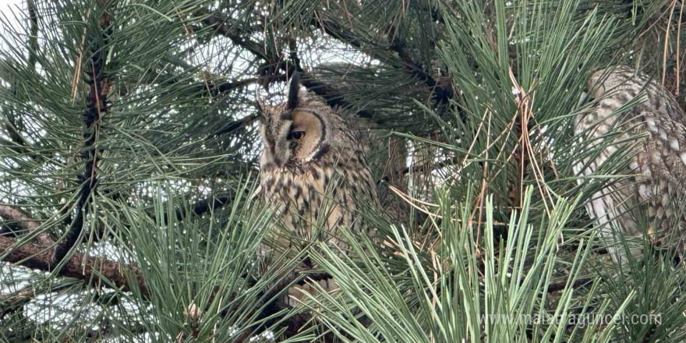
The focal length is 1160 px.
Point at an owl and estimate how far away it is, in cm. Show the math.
Location: (312, 178)
Opposite edges: (296, 73), (312, 291)
Span in the image = √((312 − 296)² + (291 − 73)²) = 219 px
Actual span ≈ 27.0 cm
Distance = focal length × actual span / span in the image = 1160 × 27.0 / 219 = 143.0 cm
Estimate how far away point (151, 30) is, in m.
0.991
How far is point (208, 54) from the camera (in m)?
1.344
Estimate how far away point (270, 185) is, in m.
1.449
